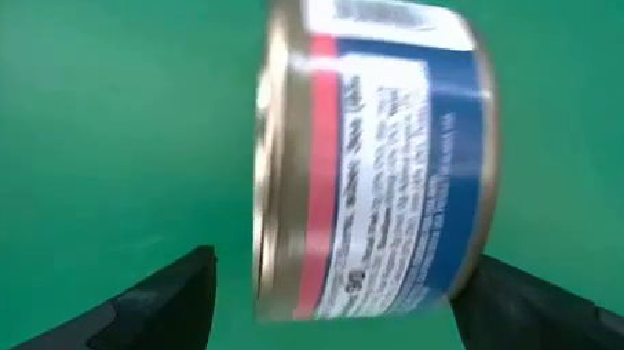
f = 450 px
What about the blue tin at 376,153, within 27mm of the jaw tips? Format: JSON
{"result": false}

